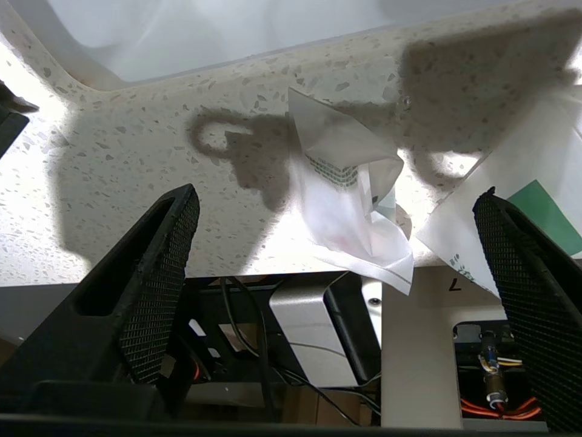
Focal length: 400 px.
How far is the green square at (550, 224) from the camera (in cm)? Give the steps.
Physical size ~ 2.8 cm
Opposite edges: (521, 188), (574, 254)
Apparent size = sqrt((574 - 521)**2 + (254 - 188)**2) = 85 px
Distance from the camera = focal length * physical size / apparent size = 400 * 2.8 / 85 = 13.2 cm
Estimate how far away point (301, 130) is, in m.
0.146
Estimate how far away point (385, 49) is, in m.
0.131
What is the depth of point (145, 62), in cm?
16.6
